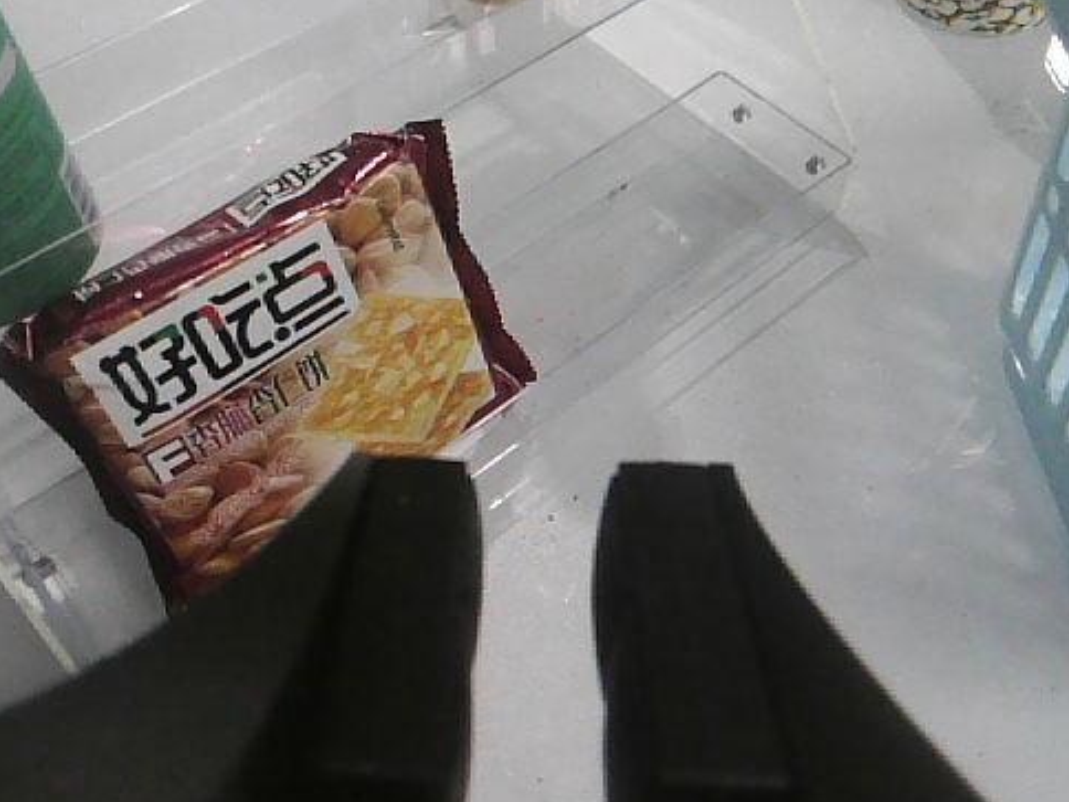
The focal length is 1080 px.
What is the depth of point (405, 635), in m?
0.085
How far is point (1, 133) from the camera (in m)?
0.292
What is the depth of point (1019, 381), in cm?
41.4
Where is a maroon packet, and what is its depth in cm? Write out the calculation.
Location: (314, 323)
Endpoints: (88, 470), (464, 246)
Size in pixels = √((464 − 88)² + (470 − 246)²) = 438 px
Physical size ≈ 13.4 cm
Distance from the camera = focal length × physical size ÷ size in pixels = 1080 × 13.4 ÷ 438 = 33.0 cm
